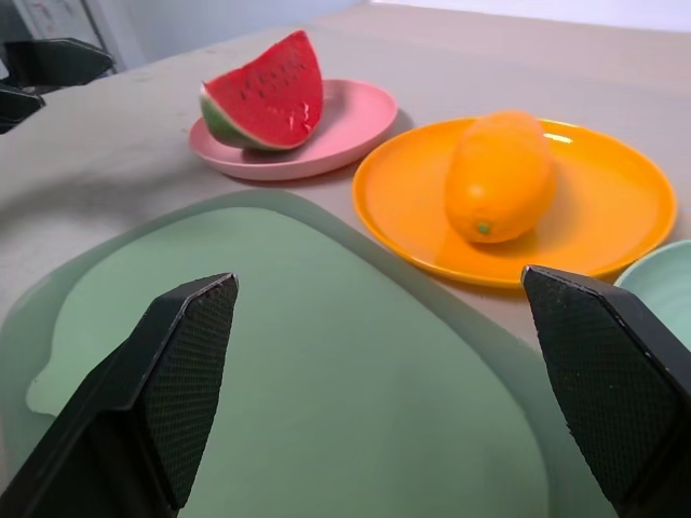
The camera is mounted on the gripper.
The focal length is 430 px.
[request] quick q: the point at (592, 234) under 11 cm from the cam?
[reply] No
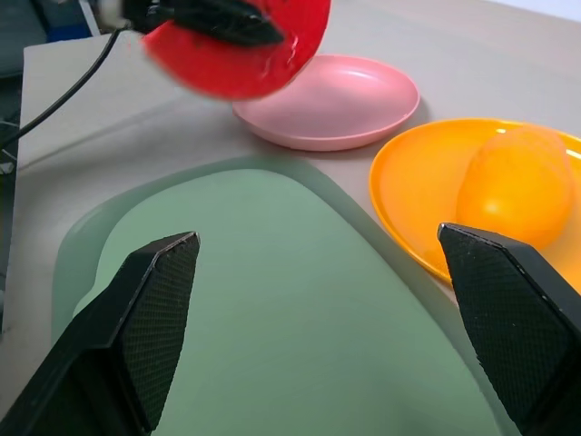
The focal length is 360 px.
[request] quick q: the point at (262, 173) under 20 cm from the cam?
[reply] No
